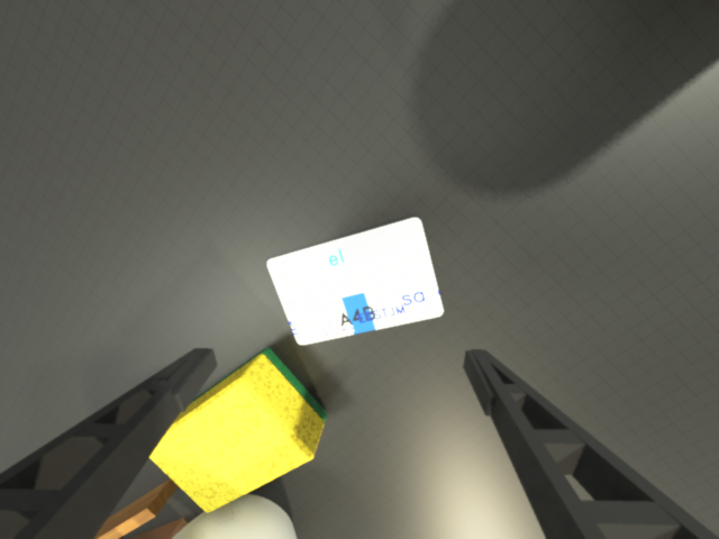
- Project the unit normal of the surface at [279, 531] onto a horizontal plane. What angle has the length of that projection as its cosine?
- 28°
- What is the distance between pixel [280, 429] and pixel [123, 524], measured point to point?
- 18.0 cm
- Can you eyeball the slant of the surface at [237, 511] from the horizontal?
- 62°
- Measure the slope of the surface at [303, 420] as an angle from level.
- 90°
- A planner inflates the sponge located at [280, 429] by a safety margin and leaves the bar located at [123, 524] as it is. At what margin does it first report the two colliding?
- 5.8 cm
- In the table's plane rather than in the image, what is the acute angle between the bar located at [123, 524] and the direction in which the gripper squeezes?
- 38°
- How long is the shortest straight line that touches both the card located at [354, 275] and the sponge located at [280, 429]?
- 1.7 cm
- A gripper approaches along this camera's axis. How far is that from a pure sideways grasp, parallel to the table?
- 73°
